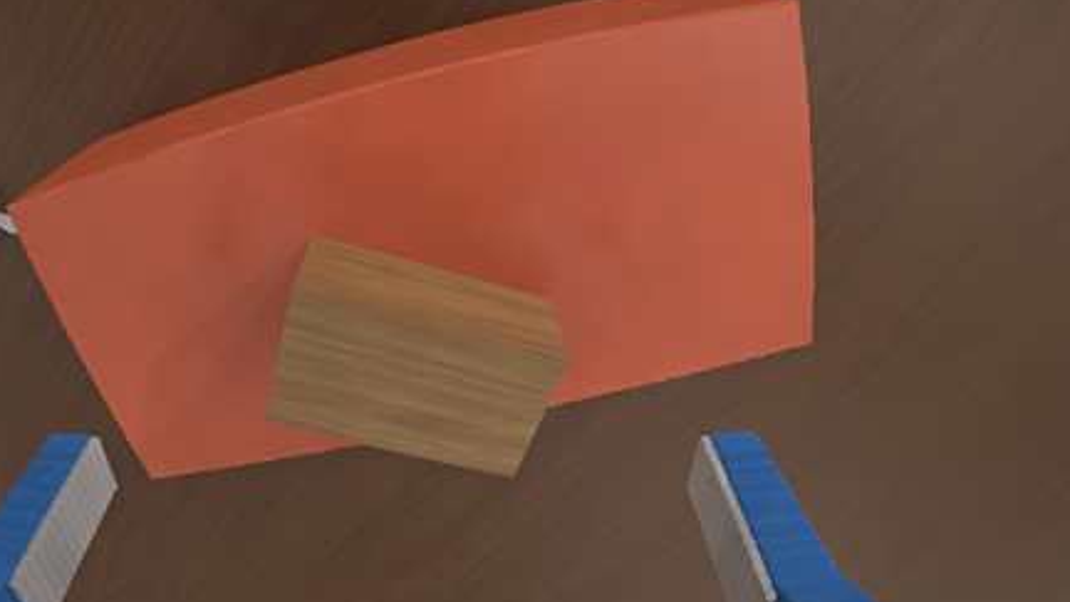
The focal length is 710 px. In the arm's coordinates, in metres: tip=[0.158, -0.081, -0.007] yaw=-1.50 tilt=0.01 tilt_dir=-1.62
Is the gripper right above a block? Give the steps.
Block: at (414, 357)
Spot straight below the gripper: (397, 387)
Gap right in the picture ≈ 0.003 m
Gap up in the picture ≈ 0.007 m
Picture right, in the arm's axes = (cos(yaw), sin(yaw)) = (cos(-1.50), sin(-1.50)) = (0.071, -0.997)
Picture up, in the arm's axes = (-sin(yaw), cos(yaw)) = (0.997, 0.071)
Move = gap right × picture right + gap up × picture up = 0.003 × (0.071, -0.997) + 0.007 × (0.997, 0.071) = (0.007, -0.002) m
Target = tip + move = (0.158, -0.081) + (0.007, -0.002) = (0.165, -0.083) m
Distance to move = √(0.007² + (-0.002)²) = 0.007 m
Lined up (within 0.02 m)? 0.007 < 0.02, so yes
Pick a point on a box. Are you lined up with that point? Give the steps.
Box: at (459, 177)
Spot straight below the gripper: (397, 387)
Gap right in the picture ≈ 0.011 m
Gap up in the picture ≈ 0.030 m
Picture right, in the arm's axes = (cos(yaw), sin(yaw)) = (cos(-1.50), sin(-1.50)) = (0.071, -0.997)
Picture up, in the arm's axes = (-sin(yaw), cos(yaw)) = (0.997, 0.071)
Move = gap right × picture right + gap up × picture up = 0.011 × (0.071, -0.997) + 0.030 × (0.997, 0.071) = (0.031, -0.009) m
Target = tip + move = (0.158, -0.081) + (0.031, -0.009) = (0.189, -0.090) m
Distance to move = √(0.031² + (-0.009)²) = 0.032 m
Lined up (within 0.02 m)? 0.032 ≥ 0.02, so no
